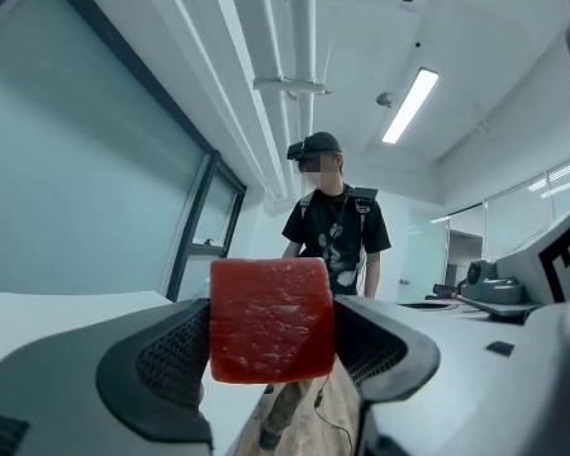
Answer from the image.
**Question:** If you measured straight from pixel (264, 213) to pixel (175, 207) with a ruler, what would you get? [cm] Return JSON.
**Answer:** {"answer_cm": 151.7}

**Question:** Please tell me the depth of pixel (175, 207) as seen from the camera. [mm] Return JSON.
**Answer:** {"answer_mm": 1338}

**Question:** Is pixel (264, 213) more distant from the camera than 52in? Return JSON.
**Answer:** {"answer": true}

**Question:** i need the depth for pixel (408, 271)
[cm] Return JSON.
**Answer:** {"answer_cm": 308.7}

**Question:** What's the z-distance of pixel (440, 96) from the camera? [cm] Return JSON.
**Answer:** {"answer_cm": 186.4}

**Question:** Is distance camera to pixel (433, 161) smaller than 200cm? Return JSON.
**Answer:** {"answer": false}

